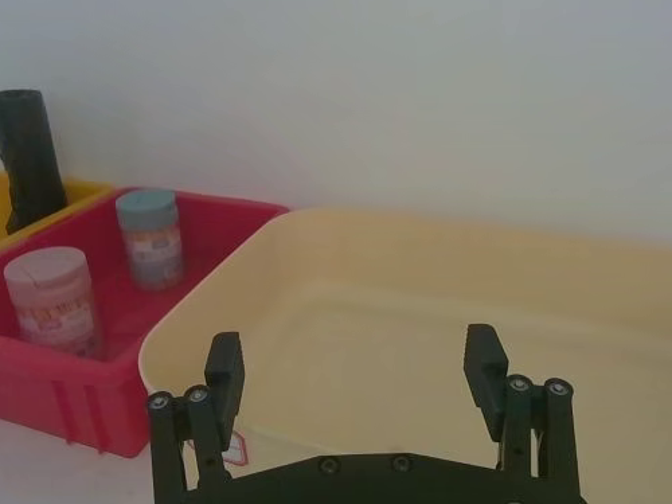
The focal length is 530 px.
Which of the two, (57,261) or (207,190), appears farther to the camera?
(207,190)

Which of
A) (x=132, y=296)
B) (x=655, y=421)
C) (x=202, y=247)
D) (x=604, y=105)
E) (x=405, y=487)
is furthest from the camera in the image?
(x=202, y=247)

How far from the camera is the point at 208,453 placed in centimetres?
13.2

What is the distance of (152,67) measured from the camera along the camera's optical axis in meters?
0.467

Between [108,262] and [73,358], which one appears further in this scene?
[108,262]

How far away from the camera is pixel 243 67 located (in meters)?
0.440

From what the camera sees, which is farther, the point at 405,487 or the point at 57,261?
the point at 57,261

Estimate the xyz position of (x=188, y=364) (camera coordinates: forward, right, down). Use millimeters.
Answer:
(303, -84, 65)

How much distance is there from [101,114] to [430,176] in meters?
0.320

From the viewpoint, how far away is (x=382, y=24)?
39.1 centimetres

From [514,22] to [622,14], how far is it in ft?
0.223

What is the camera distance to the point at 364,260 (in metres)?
0.450

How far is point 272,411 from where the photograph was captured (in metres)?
0.347

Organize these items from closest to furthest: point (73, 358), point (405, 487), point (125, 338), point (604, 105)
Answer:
point (405, 487), point (73, 358), point (604, 105), point (125, 338)

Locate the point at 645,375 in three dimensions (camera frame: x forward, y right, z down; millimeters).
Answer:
(367, 215, 86)

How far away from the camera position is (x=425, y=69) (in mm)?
395

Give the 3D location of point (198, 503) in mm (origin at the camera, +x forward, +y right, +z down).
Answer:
(107, -28, 51)

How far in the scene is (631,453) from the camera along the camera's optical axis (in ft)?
1.021

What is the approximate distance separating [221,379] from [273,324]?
0.869ft

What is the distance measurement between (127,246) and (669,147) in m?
0.427

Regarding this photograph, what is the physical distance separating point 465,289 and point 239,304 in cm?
18.3

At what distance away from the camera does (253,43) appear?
42.8 centimetres

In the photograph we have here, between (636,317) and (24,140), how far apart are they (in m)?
0.519
